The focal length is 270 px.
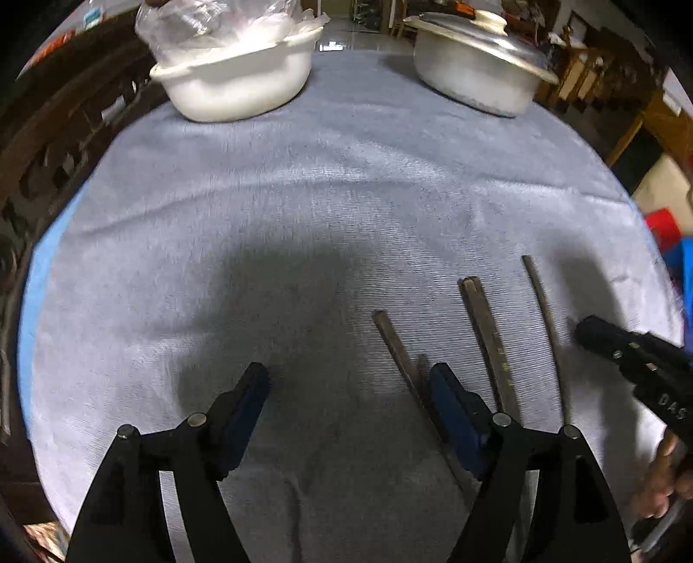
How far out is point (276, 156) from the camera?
0.18m

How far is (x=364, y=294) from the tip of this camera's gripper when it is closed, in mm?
38

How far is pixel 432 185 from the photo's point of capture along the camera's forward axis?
17.4cm

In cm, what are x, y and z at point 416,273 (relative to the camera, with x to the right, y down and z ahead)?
(3.9, -1.4, 14.5)

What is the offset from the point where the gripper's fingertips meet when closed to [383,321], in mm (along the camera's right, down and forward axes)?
(19, -23, 3)

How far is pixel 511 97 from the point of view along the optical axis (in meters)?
0.21

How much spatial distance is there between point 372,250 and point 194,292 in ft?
0.34

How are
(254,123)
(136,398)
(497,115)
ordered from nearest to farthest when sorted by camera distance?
(136,398) → (254,123) → (497,115)

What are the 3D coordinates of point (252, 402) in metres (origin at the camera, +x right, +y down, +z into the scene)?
(-0.036, 0.040, 0.091)

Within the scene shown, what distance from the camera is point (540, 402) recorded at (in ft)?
0.39

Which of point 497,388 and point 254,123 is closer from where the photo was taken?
point 497,388

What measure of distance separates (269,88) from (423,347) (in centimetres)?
24.5

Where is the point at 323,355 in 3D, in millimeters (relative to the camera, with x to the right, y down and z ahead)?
(-11, 28, 125)

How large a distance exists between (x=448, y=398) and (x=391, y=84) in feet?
1.12

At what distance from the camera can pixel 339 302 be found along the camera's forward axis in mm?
136

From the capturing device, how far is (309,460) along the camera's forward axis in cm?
10.6

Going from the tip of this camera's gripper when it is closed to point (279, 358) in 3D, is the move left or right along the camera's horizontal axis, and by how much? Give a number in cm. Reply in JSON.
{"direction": "left", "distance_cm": 3.2}

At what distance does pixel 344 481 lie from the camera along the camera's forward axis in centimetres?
10.2

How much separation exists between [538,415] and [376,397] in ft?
0.33

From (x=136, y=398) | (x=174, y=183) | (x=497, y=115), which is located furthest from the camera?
(x=497, y=115)

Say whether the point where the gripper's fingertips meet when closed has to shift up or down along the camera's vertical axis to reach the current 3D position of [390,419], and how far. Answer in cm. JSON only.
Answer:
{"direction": "down", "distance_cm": 2.3}

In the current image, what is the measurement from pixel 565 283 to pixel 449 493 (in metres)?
0.17

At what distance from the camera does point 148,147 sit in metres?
0.19

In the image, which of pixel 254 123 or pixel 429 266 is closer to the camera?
pixel 429 266

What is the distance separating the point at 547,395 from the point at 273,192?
0.22 metres

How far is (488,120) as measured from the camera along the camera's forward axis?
0.23 m

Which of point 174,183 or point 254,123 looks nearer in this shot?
point 174,183
